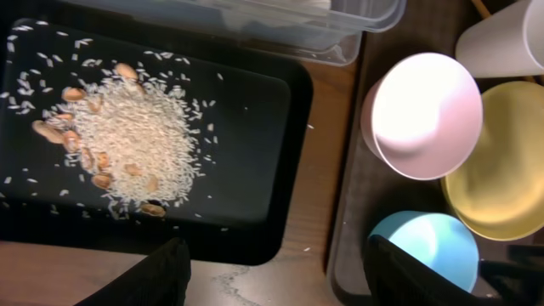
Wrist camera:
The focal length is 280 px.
Input: gripper pushed 500 mm where it points... still short of the yellow plate near x=494, y=188? Yes or no?
Output: No.
Input: Which is nearer to the fingers' tips: the light blue bowl near x=433, y=237 or the black tray near x=256, y=116?
Output: The black tray.
Input: How far should you strafe to line up with the yellow plate near x=494, y=188?
Output: Right by 271 mm.
